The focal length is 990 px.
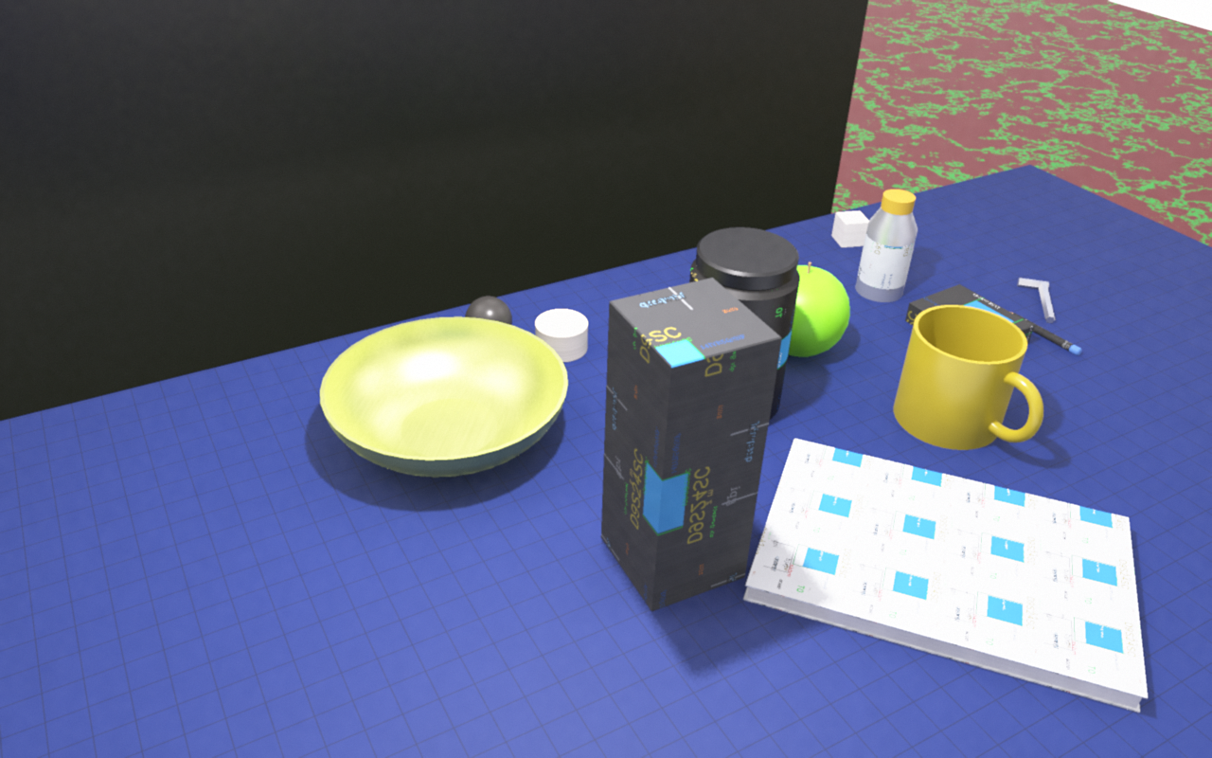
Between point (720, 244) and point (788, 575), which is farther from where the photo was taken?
point (720, 244)

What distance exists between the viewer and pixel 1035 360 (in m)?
0.90

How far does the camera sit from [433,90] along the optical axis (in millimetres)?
1201

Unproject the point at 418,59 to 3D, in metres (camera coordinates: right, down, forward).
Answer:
(-0.223, -0.380, 1.172)

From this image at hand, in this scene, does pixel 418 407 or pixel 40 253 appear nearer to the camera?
pixel 418 407

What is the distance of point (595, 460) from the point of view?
76.8 cm

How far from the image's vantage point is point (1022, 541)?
68.9 centimetres

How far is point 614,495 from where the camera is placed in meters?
0.65

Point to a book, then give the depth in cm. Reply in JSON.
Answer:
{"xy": [955, 570], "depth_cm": 66.4}

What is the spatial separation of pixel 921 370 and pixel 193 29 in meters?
0.81

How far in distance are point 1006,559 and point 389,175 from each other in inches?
34.05

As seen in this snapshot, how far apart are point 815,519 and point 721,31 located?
881 mm

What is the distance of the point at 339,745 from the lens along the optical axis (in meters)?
0.56

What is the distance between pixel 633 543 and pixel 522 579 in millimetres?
83

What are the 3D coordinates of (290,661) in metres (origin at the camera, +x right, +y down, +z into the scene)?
(-0.194, 0.173, 0.605)

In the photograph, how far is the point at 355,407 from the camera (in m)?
0.79

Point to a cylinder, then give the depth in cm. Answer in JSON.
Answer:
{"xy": [563, 333], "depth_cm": 86.7}

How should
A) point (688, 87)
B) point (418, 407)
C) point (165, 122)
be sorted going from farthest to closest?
1. point (688, 87)
2. point (165, 122)
3. point (418, 407)

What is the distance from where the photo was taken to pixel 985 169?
10.921 feet
